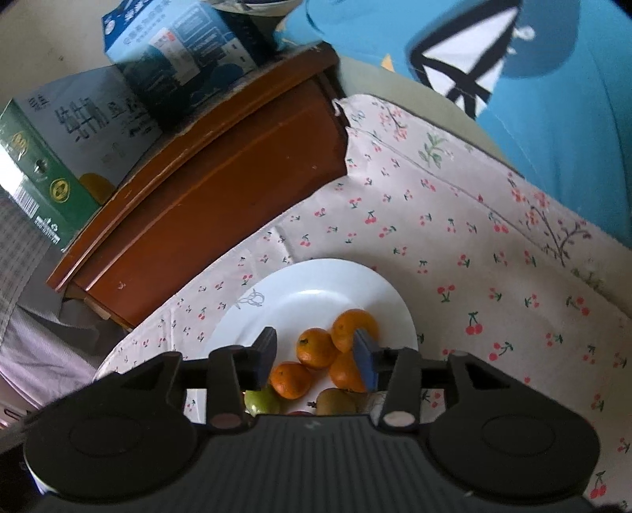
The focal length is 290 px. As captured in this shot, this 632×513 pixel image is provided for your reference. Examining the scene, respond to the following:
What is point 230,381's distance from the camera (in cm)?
7.3

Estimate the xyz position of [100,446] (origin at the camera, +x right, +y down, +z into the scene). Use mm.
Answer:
(-42, 36, 39)

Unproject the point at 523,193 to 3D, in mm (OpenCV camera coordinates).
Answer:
(119, -40, 131)

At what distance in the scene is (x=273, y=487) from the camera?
1.51 inches

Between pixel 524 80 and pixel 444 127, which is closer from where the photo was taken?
pixel 524 80

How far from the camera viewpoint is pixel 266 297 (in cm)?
28.8

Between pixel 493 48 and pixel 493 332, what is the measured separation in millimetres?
174

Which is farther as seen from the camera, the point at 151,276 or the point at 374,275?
the point at 151,276

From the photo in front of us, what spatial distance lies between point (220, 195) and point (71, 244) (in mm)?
218

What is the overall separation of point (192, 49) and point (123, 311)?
1.469ft

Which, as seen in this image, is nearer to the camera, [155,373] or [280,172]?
[155,373]

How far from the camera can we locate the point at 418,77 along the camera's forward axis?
156 mm

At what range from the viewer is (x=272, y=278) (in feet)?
0.967

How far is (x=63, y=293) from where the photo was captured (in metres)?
0.479

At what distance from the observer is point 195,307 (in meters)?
0.355

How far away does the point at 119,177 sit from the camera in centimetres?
32.6

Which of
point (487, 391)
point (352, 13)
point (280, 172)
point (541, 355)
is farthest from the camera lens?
point (280, 172)

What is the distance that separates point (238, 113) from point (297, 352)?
0.785 feet

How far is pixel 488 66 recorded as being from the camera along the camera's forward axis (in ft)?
0.322

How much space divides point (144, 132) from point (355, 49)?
0.412 meters

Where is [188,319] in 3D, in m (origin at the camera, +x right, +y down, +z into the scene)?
(-0.158, 0.069, 0.349)

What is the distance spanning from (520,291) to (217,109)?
0.317 m

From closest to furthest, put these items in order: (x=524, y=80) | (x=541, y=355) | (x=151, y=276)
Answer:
(x=524, y=80), (x=541, y=355), (x=151, y=276)
